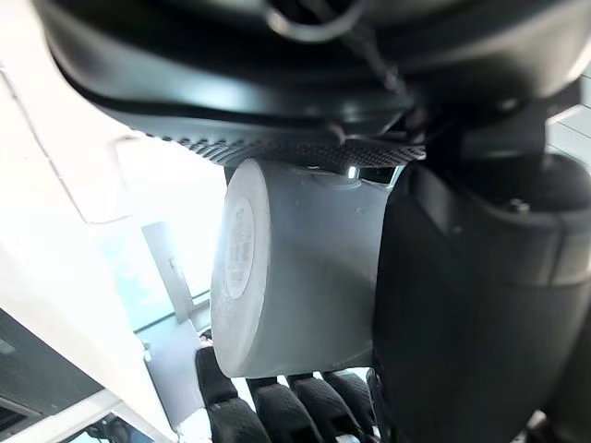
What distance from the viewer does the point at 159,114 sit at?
2.16 inches

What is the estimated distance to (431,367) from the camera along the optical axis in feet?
0.192

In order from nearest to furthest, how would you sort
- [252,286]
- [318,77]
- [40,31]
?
1. [318,77]
2. [252,286]
3. [40,31]

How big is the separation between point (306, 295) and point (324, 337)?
13mm

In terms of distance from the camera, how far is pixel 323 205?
73mm

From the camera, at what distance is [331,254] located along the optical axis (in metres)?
0.071

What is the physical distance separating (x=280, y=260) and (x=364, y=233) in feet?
0.079

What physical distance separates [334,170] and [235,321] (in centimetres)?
5.1

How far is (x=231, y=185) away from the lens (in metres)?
0.087

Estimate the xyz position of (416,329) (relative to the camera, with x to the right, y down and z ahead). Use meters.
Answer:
(0.024, 0.021, 0.061)

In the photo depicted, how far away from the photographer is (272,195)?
6.9 centimetres

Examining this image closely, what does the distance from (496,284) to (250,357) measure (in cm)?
5.8

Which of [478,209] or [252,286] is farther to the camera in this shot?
[252,286]

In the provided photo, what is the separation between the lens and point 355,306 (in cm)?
7.4

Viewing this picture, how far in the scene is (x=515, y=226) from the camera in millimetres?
45

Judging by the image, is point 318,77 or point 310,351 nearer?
point 318,77

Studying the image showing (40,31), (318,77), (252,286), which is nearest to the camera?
(318,77)

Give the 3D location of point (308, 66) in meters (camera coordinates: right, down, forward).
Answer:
(0.000, -0.028, 0.046)

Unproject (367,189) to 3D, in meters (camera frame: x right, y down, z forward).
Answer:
(0.017, -0.013, 0.080)

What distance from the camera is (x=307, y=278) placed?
0.069m

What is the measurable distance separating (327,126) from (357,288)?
41 millimetres

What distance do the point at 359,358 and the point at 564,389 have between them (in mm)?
44
